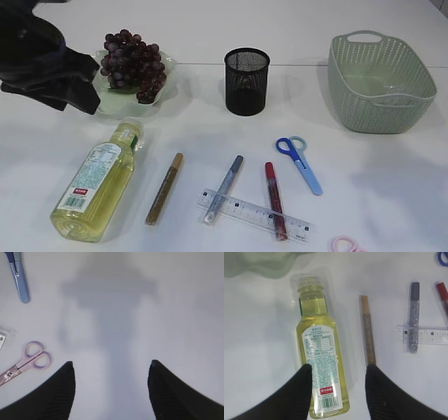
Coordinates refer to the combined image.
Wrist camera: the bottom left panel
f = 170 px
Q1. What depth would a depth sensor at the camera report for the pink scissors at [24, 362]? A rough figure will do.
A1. about 30 cm

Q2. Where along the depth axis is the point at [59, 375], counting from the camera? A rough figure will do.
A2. about 9 cm

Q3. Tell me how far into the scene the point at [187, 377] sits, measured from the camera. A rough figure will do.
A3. about 34 cm

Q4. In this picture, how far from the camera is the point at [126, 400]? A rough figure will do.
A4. about 33 cm

